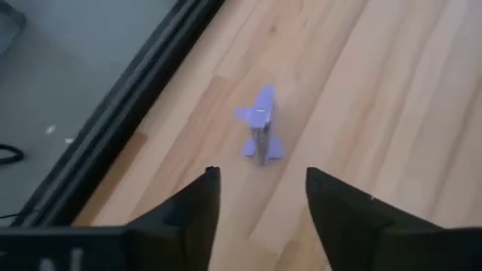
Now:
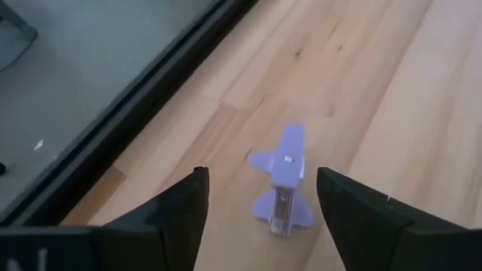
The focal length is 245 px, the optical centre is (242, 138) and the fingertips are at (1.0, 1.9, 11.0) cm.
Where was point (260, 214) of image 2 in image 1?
[248, 153]
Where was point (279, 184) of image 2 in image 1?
[254, 128]
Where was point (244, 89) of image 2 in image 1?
[231, 62]
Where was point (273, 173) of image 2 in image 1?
[250, 121]
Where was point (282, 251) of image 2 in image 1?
[262, 178]
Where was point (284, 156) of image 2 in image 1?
[258, 109]
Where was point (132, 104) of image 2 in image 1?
[143, 87]
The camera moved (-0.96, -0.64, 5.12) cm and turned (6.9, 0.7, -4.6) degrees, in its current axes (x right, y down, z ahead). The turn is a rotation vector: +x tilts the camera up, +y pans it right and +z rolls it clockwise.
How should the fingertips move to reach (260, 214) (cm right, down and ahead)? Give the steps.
In image 1: (248, 153)
Lens distortion: small
Corrected for the turn = (248, 153) rotated by (-6.9, -0.7, 4.6) degrees = (243, 183)
Shift in y = 183 - 214 = -31 px
Pixels from centre = 183 - 138 = 45 px
Depth = (focal length * move down - pixels from centre * move ahead) / shift = (245 * (-0.64) - 45 * 5.12) / (-31) = (-156.8 - 230.4) / (-31) = -387.2 / (-31) = 12.5 cm
Right of the camera = (x - centre x) * depth / focal length = (260 - 242) * 12.5 / 245 = 0.9 cm
Down from the camera = (y - centre y) * depth / focal length = (214 - 138) * 12.5 / 245 = 3.9 cm
From the fingertips = (right, down, depth) - fingertips = (0.9, 3.9, 12.5) - (1.0, 1.9, 11.0) = (-0.1, 2.0, 1.5) cm
Would closing now pinch that exact spot? no
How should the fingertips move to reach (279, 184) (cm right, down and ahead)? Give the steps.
In image 1: (254, 128)
Lens distortion: small
Corrected for the turn = (254, 128) rotated by (-6.9, -0.7, 4.6) degrees = (251, 158)
Shift in x = 251 - 279 = -28 px
Pixels from centre = 251 - 242 = 9 px
Depth = (focal length * move right - pixels from centre * move ahead) / shift = (245 * (-0.96) - 9 * 5.12) / (-28) = (-235.2 - 46.08) / (-28) = -281.28 / (-28) = 10.0 cm
Right of the camera = (x - centre x) * depth / focal length = (279 - 242) * 10.0 / 245 = 1.5 cm
Down from the camera = (y - centre y) * depth / focal length = (184 - 138) * 10.0 / 245 = 1.9 cm
From the fingertips = (right, down, depth) - fingertips = (1.5, 1.9, 10.0) - (1.0, 1.9, 11.0) = (0.5, 0.0, -1.0) cm
Would closing now pinch that exact spot? yes
